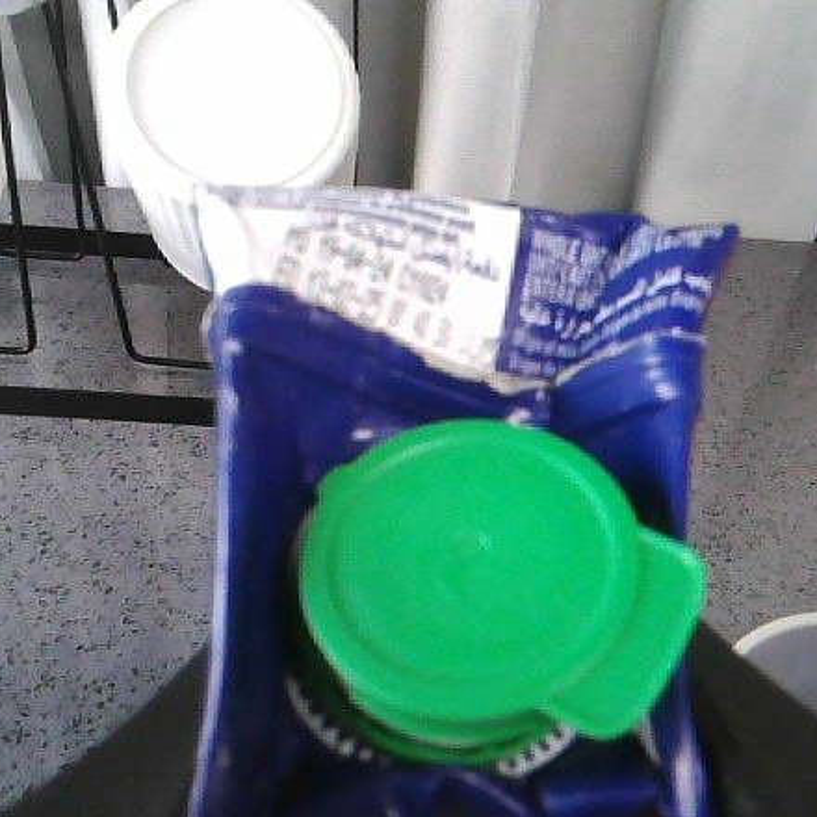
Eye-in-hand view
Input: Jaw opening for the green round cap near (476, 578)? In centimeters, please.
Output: 3.4 centimeters.
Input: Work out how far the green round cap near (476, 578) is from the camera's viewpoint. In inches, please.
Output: 3.0 inches.
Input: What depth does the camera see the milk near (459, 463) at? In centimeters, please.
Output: 8.1 centimeters.
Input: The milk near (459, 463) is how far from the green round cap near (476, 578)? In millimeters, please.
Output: 10 millimeters.
